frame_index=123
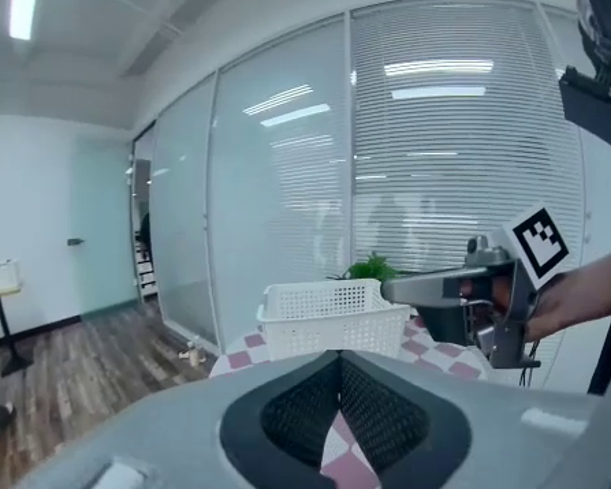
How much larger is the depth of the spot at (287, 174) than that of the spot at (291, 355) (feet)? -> My estimate is 2.3 ft.
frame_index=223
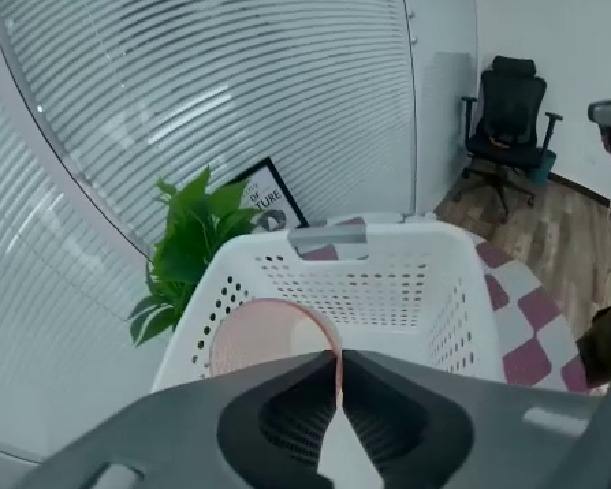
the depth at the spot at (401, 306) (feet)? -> Maybe 0.8 ft.
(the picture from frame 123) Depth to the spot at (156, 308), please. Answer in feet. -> I'd say 8.8 ft.
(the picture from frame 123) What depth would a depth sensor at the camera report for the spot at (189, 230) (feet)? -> That's 5.5 ft.
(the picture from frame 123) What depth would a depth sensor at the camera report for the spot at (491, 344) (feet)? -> Its depth is about 0.5 ft.
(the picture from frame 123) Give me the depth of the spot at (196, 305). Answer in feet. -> It's 5.7 ft away.
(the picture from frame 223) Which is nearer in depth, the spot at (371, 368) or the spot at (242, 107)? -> The spot at (371, 368).
